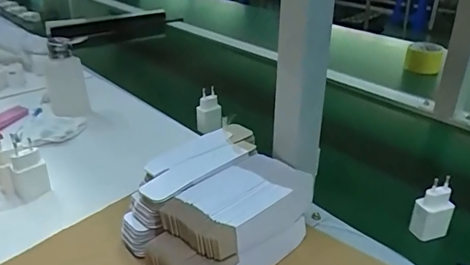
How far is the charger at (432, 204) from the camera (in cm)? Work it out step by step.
Endpoints: (447, 175), (429, 240)
Real size: about 8.1 cm
Apparent size = sqrt((447 - 429)^2 + (240 - 175)^2) = 67 px
Focal length: about 420 px
Distance = focal length * real size / apparent size = 420 * 8.1 / 67 = 50.8 cm
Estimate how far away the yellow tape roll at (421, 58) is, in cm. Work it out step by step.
Endpoints: (404, 58), (442, 58)
Real size: about 9.4 cm
Apparent size = 442 - 404 = 38 px
Distance = focal length * real size / apparent size = 420 * 9.4 / 38 = 103.9 cm
